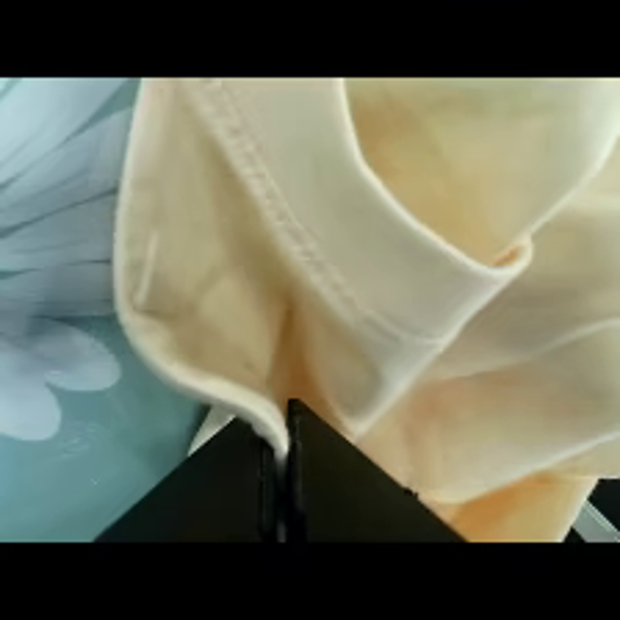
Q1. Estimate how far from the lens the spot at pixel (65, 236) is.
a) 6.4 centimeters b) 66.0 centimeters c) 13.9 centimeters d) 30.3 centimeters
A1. c)

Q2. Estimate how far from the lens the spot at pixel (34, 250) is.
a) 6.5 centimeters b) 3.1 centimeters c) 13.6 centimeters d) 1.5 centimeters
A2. c)

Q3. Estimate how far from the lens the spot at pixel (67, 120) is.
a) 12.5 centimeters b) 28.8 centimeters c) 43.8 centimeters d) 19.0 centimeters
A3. a)

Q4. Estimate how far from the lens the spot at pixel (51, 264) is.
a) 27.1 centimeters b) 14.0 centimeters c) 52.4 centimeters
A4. b)

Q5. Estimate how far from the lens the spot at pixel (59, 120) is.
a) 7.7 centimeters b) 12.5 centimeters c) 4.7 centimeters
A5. b)

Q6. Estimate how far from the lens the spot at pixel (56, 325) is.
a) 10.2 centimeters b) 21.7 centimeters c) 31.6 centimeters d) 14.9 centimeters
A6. d)

